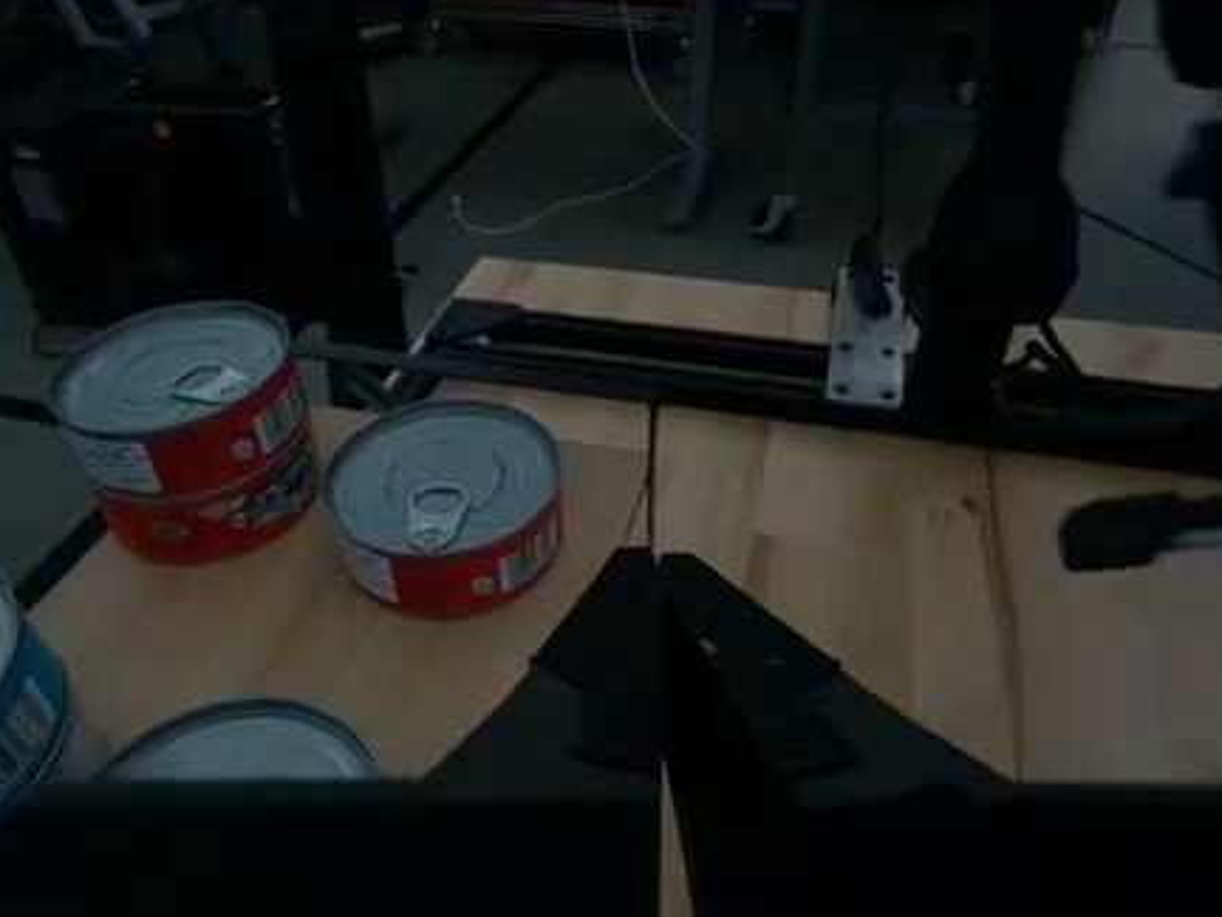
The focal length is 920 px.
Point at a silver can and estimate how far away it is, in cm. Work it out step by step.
Pixel: (258, 740)
Opposite edges: (140, 740), (360, 740)
Span in the image = 360 − 140 = 220 px
Actual span ≈ 5.9 cm
Depth = focal length × actual span / span in the image = 920 × 5.9 / 220 = 24.7 cm
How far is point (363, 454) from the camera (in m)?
0.333
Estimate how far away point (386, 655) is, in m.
0.301
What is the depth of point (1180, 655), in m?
0.470
